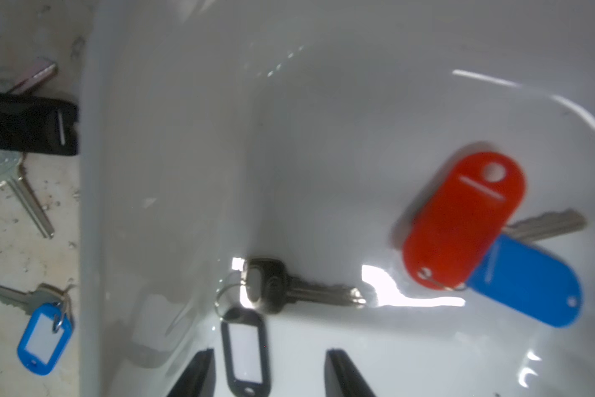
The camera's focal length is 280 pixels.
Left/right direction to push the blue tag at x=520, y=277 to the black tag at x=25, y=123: left.
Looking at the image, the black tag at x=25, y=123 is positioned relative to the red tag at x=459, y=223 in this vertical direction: up.
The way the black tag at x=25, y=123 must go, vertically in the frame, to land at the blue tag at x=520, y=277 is down.
